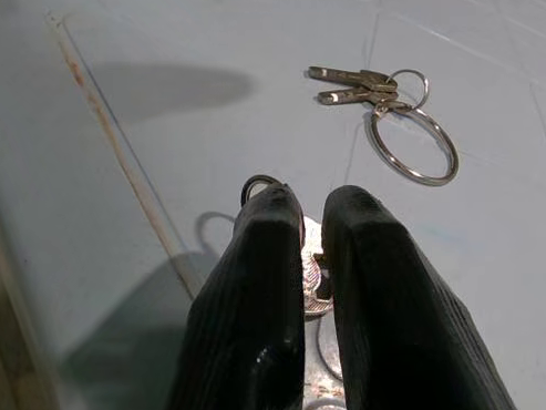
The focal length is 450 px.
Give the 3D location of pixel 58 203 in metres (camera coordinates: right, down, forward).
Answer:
(-0.058, 0.000, 0.121)

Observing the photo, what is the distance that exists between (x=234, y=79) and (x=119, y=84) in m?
0.046

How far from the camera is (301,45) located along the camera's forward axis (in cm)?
21.0

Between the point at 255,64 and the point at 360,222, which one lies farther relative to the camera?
the point at 255,64

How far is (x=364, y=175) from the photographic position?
0.175m

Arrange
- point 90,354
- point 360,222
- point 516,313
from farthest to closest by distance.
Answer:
point 516,313, point 90,354, point 360,222

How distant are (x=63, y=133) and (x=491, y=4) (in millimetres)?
372

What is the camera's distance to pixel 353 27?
0.789ft

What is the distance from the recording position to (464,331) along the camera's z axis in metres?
0.064

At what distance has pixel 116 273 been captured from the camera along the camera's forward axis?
0.116 meters

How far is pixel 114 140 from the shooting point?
14.0cm

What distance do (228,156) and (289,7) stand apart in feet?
0.377

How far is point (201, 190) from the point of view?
0.141m

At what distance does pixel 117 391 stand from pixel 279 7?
191 mm

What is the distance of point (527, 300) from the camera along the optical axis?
16.9cm

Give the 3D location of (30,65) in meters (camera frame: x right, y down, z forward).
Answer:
(-0.081, -0.046, 0.146)

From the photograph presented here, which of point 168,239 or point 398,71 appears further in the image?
point 398,71

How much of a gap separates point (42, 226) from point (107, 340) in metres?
0.035

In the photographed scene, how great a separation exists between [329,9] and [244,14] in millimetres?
60

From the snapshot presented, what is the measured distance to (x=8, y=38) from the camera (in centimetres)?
14.9

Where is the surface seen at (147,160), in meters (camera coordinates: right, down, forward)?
(-0.039, -0.014, 0.140)

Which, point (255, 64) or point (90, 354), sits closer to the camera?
point (90, 354)

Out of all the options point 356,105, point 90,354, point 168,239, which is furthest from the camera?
point 356,105
